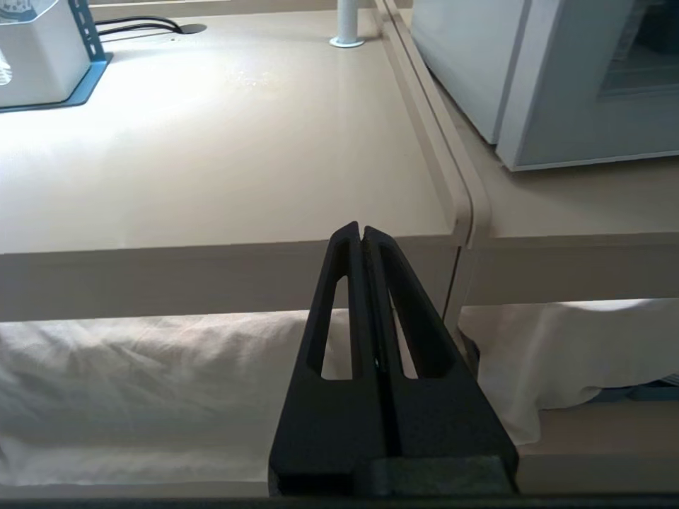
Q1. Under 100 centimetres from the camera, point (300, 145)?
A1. Yep.

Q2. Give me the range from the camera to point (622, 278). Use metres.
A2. Around 0.452 metres.

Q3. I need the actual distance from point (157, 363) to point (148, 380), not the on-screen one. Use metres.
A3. Around 0.036 metres.

